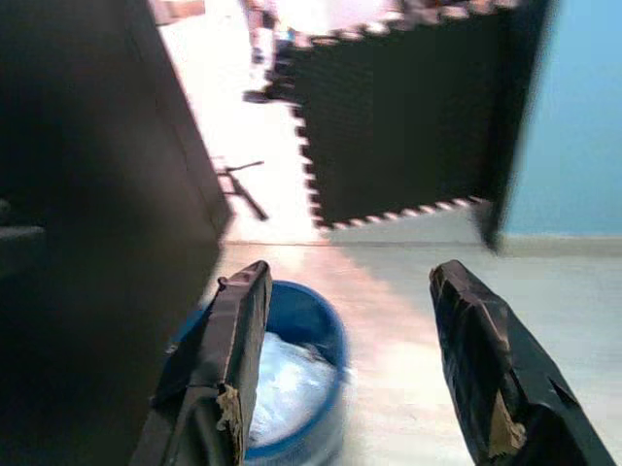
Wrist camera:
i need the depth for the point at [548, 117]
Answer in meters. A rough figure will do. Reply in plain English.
About 0.78 m.
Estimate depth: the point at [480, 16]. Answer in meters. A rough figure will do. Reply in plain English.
Roughly 0.82 m.
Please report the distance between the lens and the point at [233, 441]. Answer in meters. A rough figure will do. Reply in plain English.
Roughly 0.07 m.
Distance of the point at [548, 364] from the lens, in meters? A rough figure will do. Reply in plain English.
0.07 m from the camera.
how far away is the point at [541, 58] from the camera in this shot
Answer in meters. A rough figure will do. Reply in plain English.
Roughly 0.71 m.
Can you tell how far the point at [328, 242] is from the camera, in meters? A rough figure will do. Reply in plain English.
1.20 m.
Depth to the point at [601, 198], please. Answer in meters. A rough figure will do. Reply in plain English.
It's 0.87 m away.
